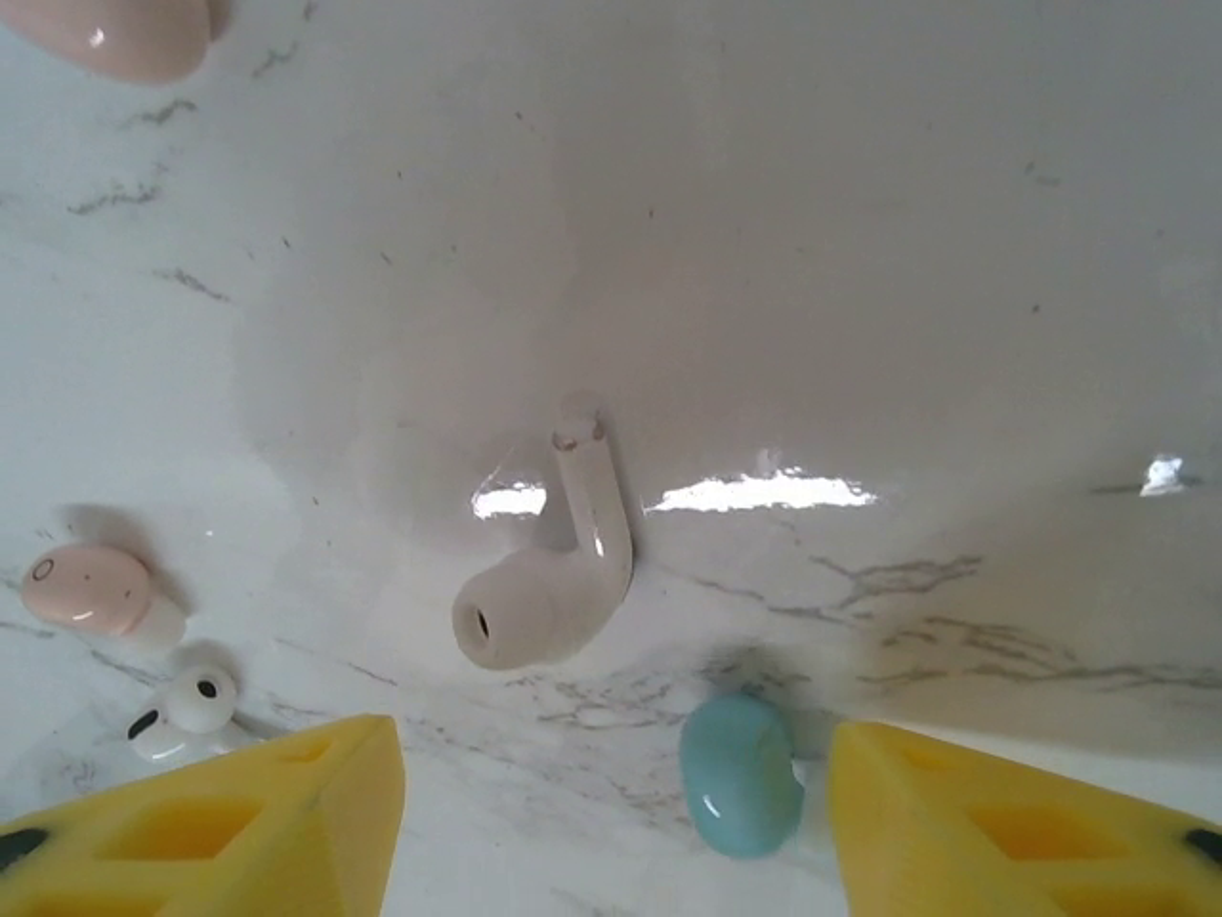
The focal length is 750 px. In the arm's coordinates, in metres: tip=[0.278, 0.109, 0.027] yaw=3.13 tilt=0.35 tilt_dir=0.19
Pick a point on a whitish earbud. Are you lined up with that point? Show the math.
Whitish earbud: at (531, 610)
Where the gripper would land: (657, 656)
Error right in the image ~ -0.010 m
Error up in the image ~ 0.019 m
Image right, in the arm's axes = (cos(yaw), sin(yaw)) = (cos(3.13), sin(3.13)) = (-1.000, 0.012)
Image up, in the arm's axes = (-sin(yaw), cos(yaw)) = (-0.012, -1.000)
Move = error right * image right + error up * image up = -0.010 * (-1.000, 0.012) + 0.019 * (-0.012, -1.000) = (0.010, -0.019) m
Goal = tip + move = (0.278, 0.109) + (0.010, -0.019) = (0.288, 0.090) m
Distance to move = sqrt(0.010**2 + (-0.019)**2) = 0.021 m
Lined up (within 0.02 m)? 0.021 >= 0.02, so no
